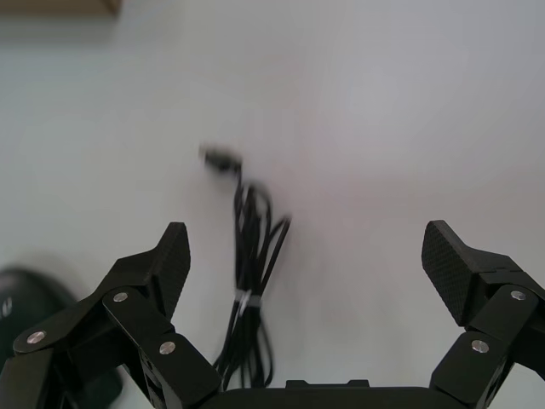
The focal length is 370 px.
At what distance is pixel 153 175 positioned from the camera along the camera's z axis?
24.5 centimetres

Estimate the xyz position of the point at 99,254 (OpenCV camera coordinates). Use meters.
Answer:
(-0.114, 0.033, 0.244)

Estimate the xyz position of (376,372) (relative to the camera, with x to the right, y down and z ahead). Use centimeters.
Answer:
(5.9, 9.6, 20.7)

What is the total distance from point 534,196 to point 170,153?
22.1cm

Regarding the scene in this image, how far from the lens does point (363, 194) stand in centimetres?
22.2

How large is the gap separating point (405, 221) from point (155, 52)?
201 mm

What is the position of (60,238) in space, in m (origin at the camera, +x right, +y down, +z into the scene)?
(-0.142, 0.023, 0.250)

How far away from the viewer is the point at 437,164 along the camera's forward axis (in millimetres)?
217

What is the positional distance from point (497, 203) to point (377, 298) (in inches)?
3.46

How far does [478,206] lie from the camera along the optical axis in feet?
0.690

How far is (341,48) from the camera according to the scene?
23.6 centimetres

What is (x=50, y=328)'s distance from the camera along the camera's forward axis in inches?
3.77

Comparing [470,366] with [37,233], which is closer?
[470,366]

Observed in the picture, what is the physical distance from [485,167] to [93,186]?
0.814 feet

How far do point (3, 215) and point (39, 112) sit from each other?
0.077m

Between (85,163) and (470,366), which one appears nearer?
(470,366)

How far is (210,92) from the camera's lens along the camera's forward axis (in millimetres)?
247

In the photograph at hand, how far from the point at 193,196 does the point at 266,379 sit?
0.120 metres

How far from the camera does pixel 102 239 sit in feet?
0.805

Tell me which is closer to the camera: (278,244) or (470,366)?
(470,366)

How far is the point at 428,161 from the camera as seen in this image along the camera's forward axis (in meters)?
0.218
